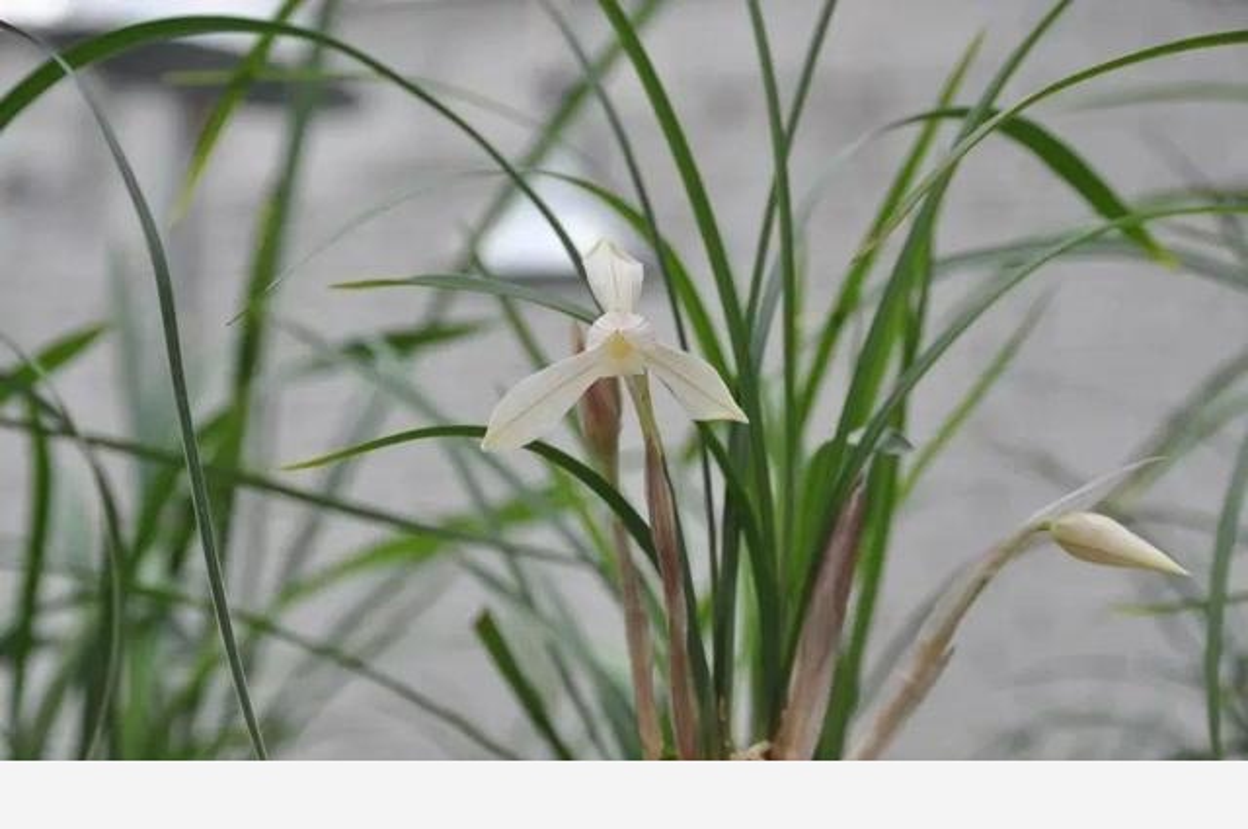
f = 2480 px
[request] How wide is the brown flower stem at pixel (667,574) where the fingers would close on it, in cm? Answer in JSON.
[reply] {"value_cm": 0.5}
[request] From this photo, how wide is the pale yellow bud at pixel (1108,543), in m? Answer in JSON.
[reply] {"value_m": 0.009}
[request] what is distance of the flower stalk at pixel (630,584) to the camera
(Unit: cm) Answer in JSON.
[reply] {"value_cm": 55.7}
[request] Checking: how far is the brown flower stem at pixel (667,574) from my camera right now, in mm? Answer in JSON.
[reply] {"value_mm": 531}
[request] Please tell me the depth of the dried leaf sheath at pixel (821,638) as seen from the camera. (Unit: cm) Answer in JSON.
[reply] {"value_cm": 54.2}
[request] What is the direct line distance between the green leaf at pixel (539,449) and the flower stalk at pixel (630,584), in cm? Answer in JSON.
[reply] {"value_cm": 4.1}
